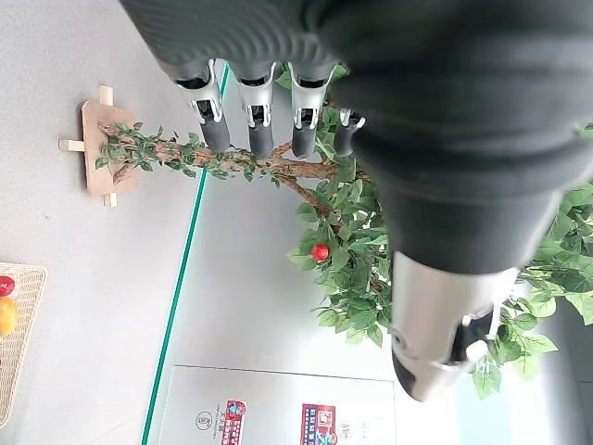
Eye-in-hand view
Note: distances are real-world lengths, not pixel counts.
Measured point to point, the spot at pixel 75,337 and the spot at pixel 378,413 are 108 centimetres apart.
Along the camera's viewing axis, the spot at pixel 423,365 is 9 centimetres out.
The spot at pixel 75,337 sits 70 centimetres from the camera.
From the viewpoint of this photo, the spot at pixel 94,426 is 79 centimetres away.
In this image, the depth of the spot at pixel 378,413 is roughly 117 centimetres.
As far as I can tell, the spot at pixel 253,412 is 114 centimetres from the camera.
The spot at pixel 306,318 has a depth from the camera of 129 centimetres.
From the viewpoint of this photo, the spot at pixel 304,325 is 128 centimetres away.
